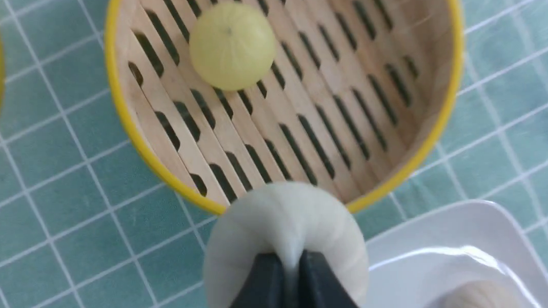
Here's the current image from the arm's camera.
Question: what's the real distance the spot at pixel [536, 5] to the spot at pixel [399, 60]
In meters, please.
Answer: about 0.159 m

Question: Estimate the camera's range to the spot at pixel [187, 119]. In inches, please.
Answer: about 13.3 in

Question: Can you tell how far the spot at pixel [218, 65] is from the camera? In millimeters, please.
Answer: about 302 mm

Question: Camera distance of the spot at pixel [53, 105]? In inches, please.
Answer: about 14.0 in

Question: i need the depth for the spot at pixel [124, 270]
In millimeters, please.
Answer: about 347 mm

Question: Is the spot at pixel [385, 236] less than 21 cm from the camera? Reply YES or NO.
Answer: NO

